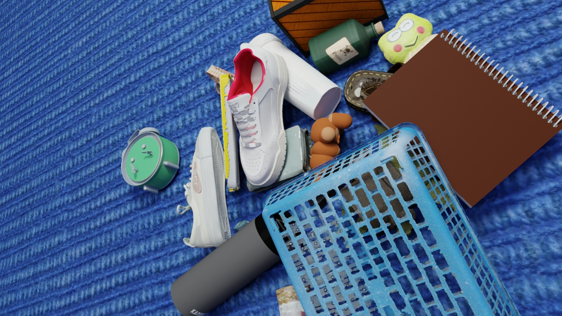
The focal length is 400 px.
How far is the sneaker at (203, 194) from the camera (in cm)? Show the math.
Edges: (200, 128), (211, 247)
True span across the view ≈ 23.2 cm
Span in pixels = √((211 - 200)² + (247 - 128)²) = 120 px
Depth = focal length · true span / span in pixels = 400 · 23.2 / 120 = 77.3 cm
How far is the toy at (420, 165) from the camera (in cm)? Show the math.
Edges: (395, 126), (458, 242)
True span across the view ≈ 19.9 cm
Span in pixels = √((458 - 395)² + (242 - 126)²) = 132 px
Depth = focal length · true span / span in pixels = 400 · 19.9 / 132 = 60.3 cm
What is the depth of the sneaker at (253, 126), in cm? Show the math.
Edges: (260, 48), (257, 188)
True span across the view ≈ 23.6 cm
Span in pixels = √((260 - 257)² + (188 - 48)²) = 140 px
Depth = focal length · true span / span in pixels = 400 · 23.6 / 140 = 67.4 cm
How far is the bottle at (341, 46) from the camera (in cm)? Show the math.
Edges: (312, 60), (382, 25)
True span across the view ≈ 14.2 cm
Span in pixels = √((382 - 312)² + (60 - 25)²) = 78 px
Depth = focal length · true span / span in pixels = 400 · 14.2 / 78 = 72.8 cm
